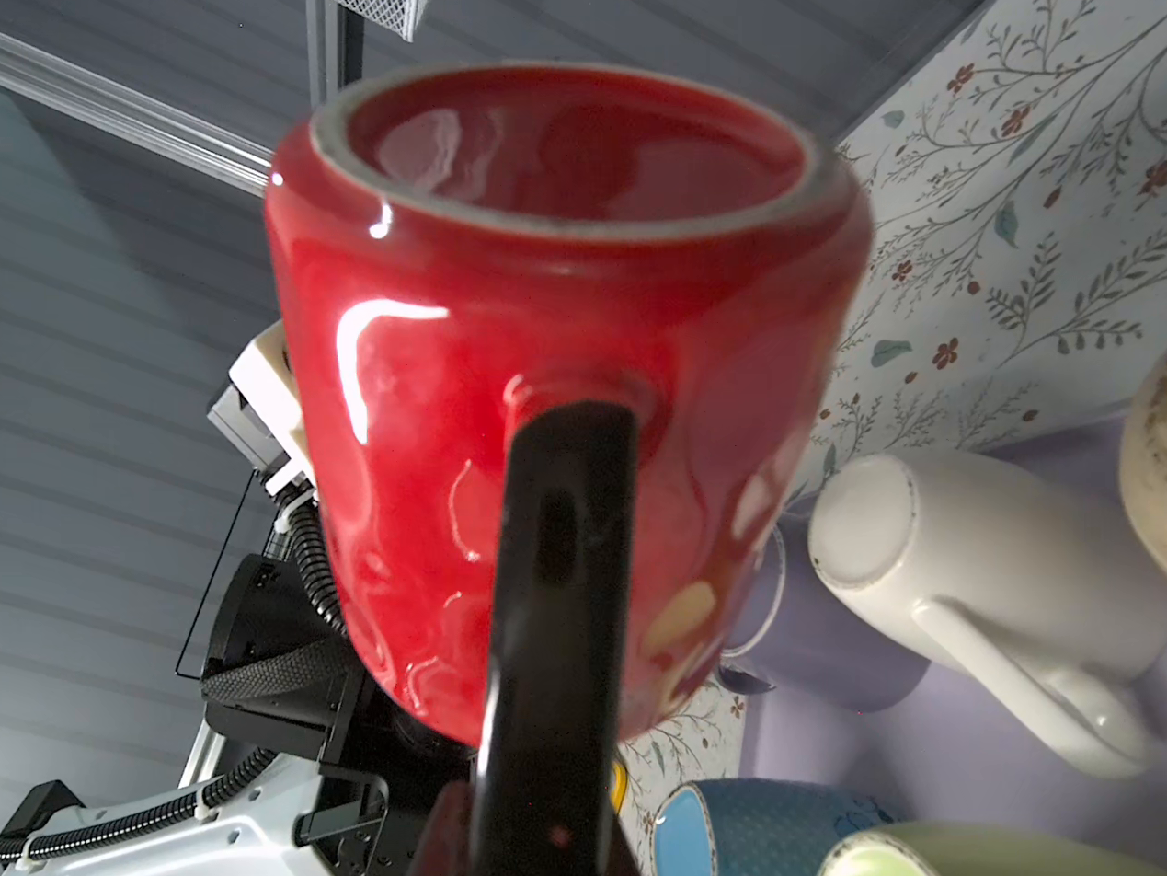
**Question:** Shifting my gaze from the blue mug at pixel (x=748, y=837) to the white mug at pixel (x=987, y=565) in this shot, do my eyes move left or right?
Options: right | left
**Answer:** right

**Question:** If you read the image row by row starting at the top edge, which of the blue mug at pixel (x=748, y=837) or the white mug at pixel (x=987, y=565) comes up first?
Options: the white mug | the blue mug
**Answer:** the white mug

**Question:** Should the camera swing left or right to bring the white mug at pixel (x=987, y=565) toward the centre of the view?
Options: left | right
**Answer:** right

